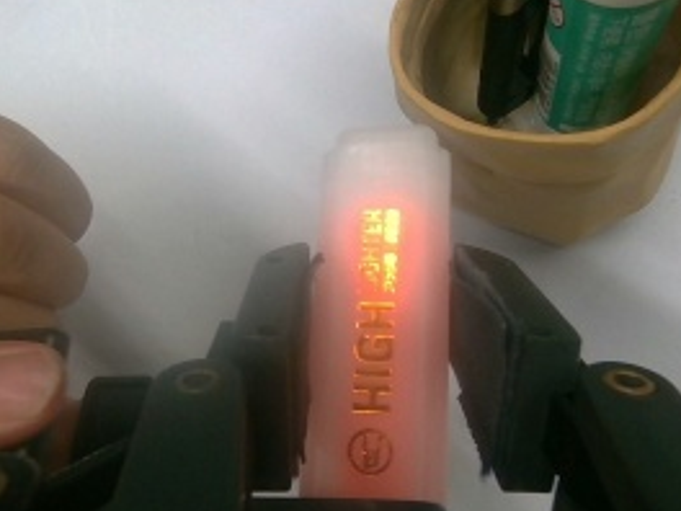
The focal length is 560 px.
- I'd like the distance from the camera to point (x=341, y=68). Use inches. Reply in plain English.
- The camera sees point (x=341, y=68) at a depth of 8.6 inches.
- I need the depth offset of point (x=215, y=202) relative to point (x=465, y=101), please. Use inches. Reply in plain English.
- The distance from the camera to point (x=215, y=202) exceeds that to point (x=465, y=101) by 2.2 inches.
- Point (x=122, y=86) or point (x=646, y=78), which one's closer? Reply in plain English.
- In this photo, of point (x=646, y=78) and point (x=122, y=86), the one closer to the camera is point (x=646, y=78).
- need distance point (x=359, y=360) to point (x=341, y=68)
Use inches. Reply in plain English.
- The estimated distance from point (x=341, y=68) to point (x=359, y=360) is 6.4 inches.
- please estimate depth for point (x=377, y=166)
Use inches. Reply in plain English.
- In camera coordinates, point (x=377, y=166) has a depth of 3.7 inches.
